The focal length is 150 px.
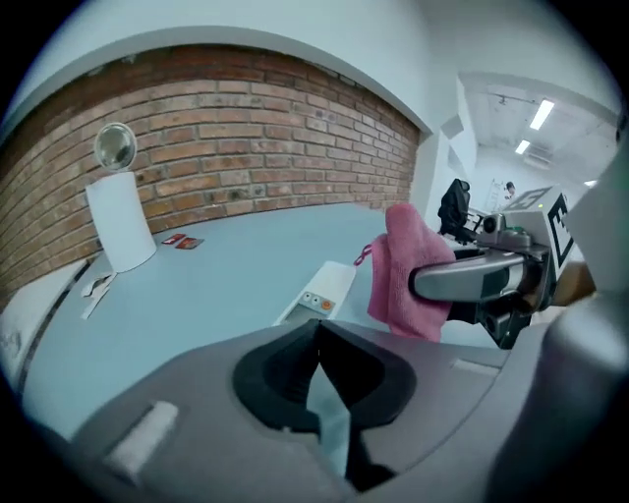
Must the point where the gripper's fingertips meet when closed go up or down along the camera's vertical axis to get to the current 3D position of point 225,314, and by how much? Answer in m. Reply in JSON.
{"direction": "down", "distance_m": 0.037}

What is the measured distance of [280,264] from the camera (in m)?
0.276

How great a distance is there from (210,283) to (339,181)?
2.414 feet

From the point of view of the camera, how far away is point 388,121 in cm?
75.6

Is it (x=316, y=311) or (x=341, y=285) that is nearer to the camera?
(x=316, y=311)

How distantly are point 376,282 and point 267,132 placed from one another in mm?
629

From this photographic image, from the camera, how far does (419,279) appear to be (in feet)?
0.335

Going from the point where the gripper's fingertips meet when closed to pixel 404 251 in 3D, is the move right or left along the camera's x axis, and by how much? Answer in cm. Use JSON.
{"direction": "right", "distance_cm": 6.3}

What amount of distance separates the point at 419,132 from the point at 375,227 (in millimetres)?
1298

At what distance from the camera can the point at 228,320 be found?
0.529ft

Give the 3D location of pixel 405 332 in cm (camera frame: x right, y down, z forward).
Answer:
(7.5, 7.4, 10.7)

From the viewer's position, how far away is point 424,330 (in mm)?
101

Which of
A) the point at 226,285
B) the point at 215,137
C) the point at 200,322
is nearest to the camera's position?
the point at 200,322

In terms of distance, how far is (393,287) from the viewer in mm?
115

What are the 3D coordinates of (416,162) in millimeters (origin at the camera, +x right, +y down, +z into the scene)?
(896, -772, 1108)

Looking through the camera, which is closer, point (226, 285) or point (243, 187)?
point (226, 285)

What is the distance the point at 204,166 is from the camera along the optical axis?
403 mm

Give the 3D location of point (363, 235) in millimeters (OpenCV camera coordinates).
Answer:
(130, -33, 419)

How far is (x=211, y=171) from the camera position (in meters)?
0.423

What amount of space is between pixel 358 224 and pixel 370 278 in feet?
0.948

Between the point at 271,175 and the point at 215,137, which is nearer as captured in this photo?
the point at 215,137

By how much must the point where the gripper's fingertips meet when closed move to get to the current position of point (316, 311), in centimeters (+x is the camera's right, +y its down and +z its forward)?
(-0.9, 2.6, 6.2)

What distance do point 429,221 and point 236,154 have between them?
5.567 feet

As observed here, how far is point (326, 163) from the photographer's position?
665mm

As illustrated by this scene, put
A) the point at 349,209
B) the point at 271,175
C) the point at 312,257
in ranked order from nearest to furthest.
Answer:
the point at 312,257 < the point at 271,175 < the point at 349,209

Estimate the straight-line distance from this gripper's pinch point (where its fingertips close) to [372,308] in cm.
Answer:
5.0

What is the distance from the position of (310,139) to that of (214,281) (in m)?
0.653
